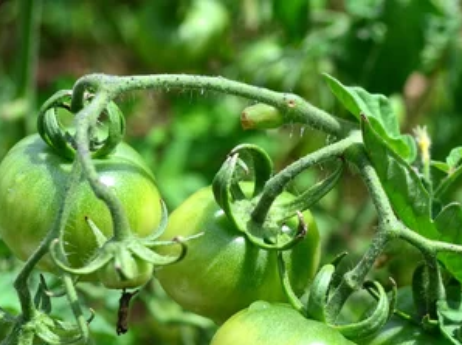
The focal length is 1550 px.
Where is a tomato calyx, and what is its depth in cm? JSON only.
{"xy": [264, 198], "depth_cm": 54.5}
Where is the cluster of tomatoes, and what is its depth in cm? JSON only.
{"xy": [258, 325], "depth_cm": 52.8}
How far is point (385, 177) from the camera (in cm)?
55.9
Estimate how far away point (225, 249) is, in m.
0.55
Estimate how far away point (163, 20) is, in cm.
104.9
